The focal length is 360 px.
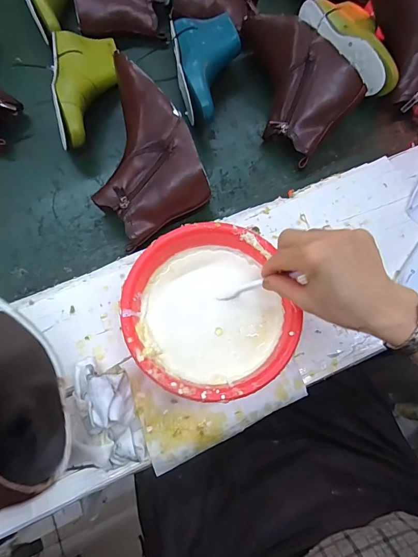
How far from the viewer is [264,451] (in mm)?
476

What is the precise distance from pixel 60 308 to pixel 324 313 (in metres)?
0.32

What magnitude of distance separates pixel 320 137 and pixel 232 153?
0.14 m

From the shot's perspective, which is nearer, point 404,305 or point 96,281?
point 404,305

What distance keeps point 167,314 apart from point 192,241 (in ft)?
0.30

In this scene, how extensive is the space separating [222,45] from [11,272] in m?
0.47

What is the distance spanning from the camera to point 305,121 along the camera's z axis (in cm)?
53.9

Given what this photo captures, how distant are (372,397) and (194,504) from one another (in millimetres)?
276

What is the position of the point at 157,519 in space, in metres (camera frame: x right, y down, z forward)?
(-0.063, 0.296, 0.447)

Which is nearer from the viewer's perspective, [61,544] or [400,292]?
[400,292]

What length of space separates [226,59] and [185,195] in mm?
255

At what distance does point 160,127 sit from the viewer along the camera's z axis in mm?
482

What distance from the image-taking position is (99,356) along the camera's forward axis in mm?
441

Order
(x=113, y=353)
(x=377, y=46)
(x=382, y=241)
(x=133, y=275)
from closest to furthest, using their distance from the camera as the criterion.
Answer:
(x=133, y=275)
(x=113, y=353)
(x=382, y=241)
(x=377, y=46)

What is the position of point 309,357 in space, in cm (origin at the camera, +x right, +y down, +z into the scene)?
(12.5, 9.8, 45.1)

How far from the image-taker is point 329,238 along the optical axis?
0.32m

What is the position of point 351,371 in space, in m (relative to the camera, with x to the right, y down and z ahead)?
(0.204, 0.133, 0.521)

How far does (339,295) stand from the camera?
1.023 ft

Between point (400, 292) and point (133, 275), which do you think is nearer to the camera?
point (400, 292)

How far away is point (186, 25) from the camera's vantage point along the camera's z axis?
0.59 m

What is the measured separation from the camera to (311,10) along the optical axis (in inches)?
24.78

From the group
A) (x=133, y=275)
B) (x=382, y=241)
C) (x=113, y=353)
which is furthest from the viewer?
(x=382, y=241)

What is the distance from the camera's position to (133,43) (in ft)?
2.06
